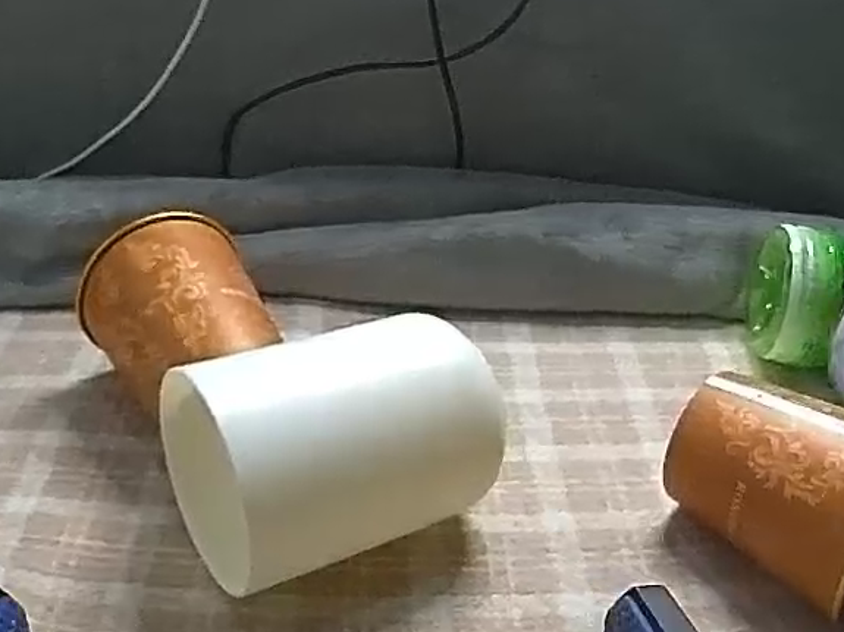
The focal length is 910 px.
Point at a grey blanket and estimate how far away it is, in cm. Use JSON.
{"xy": [388, 239], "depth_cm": 42.3}
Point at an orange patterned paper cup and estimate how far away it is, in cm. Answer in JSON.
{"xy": [168, 292], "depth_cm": 32.6}
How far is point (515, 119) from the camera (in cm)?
43.3
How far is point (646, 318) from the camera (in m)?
0.43
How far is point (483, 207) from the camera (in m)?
0.44
